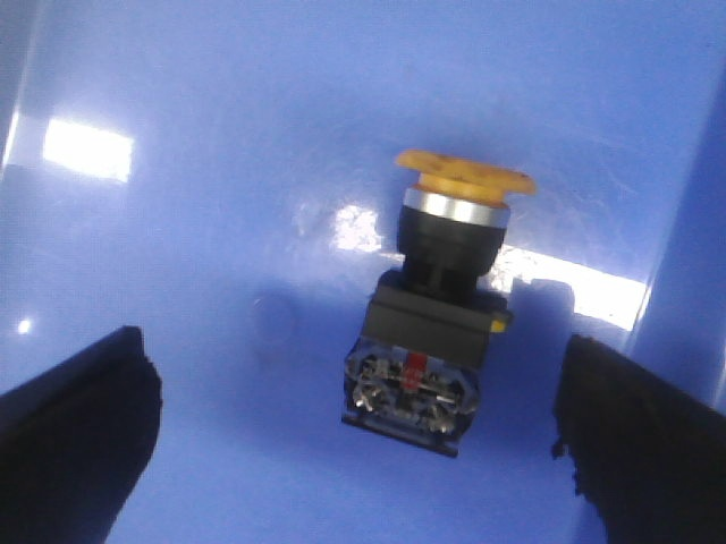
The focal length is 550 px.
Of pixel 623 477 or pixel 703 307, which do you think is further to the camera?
pixel 703 307

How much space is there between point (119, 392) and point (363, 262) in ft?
0.340

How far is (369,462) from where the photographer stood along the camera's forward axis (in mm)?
184

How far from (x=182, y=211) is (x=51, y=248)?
51 mm

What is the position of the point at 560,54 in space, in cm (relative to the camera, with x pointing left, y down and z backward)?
(-6.0, -5.9, -17.2)

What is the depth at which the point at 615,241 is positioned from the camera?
0.169 meters

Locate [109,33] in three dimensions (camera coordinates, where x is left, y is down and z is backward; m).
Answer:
(0.089, -0.075, -0.196)

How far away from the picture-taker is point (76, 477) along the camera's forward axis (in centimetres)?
8.0

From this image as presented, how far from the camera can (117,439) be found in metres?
0.089

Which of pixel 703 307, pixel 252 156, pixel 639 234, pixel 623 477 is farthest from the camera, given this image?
pixel 252 156

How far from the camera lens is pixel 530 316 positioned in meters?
0.175

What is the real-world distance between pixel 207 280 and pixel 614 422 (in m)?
0.140

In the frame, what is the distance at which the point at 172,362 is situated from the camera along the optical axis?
19.4cm

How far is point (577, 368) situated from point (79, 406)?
8.0cm

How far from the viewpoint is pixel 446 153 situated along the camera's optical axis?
0.178m

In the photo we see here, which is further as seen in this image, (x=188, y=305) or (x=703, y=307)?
(x=188, y=305)

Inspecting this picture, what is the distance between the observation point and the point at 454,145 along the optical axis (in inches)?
7.00

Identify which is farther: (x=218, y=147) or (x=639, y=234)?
(x=218, y=147)

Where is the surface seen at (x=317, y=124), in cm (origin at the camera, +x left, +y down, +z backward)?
(1.6, -4.1, -18.5)

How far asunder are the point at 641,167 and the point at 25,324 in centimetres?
21.4

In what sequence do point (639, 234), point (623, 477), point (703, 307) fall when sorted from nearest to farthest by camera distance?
point (623, 477) < point (703, 307) < point (639, 234)

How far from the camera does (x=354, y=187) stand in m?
0.183

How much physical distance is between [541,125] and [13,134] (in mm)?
183
